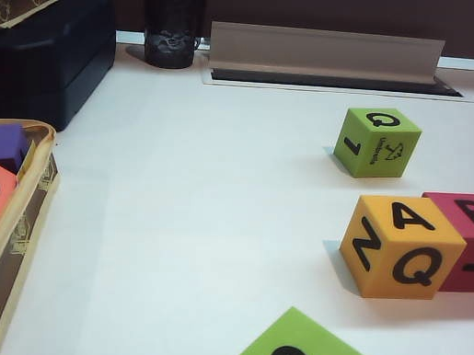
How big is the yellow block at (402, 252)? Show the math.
Real size ~ 6.8 cm
Endpoints: (401, 297), (404, 197)
Size in the image = sqrt((404 - 401)**2 + (297 - 197)**2) = 100 px
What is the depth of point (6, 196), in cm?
26.8
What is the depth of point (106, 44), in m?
0.55
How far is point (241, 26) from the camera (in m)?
0.63
